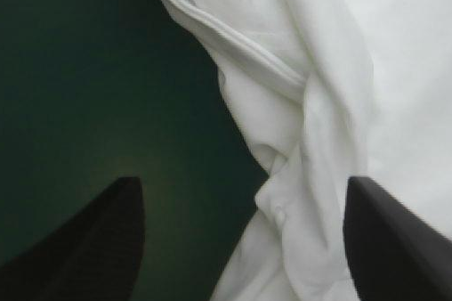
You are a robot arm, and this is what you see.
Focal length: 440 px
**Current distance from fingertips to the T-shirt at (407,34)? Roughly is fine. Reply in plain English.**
From the fingertips, the distance to the T-shirt at (407,34) comes to 0.12 m.

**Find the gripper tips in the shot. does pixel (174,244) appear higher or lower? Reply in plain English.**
In the shot, pixel (174,244) appears lower than the gripper tips.

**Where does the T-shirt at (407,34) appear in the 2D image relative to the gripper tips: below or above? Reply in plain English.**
In the 2D image, the T-shirt at (407,34) is above the gripper tips.

